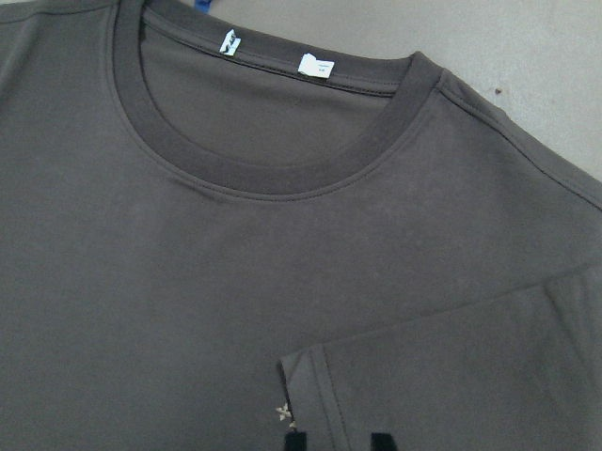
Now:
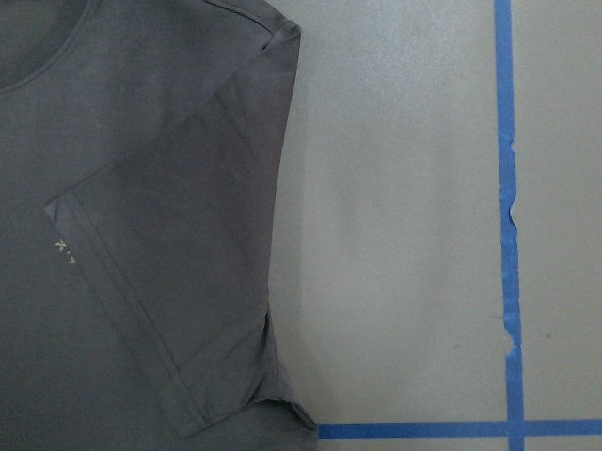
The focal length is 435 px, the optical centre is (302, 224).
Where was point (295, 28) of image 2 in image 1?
out of view
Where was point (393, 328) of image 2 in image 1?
out of view
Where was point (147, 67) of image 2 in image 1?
[454, 225]
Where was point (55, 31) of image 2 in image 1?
[354, 152]
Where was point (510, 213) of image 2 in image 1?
out of view
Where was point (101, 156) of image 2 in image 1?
[369, 313]
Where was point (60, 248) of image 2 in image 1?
[281, 416]
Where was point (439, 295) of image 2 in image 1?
out of view
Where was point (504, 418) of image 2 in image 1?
out of view
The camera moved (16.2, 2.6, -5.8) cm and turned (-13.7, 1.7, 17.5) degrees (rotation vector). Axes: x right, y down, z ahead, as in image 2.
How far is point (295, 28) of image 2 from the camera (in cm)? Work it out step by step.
Match in image 1: out of view, so can't triangulate
Depth by eye ≈ 27.1 cm
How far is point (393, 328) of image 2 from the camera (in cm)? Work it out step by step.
Match in image 1: out of view, so can't triangulate
Depth by eye ≈ 27.1 cm
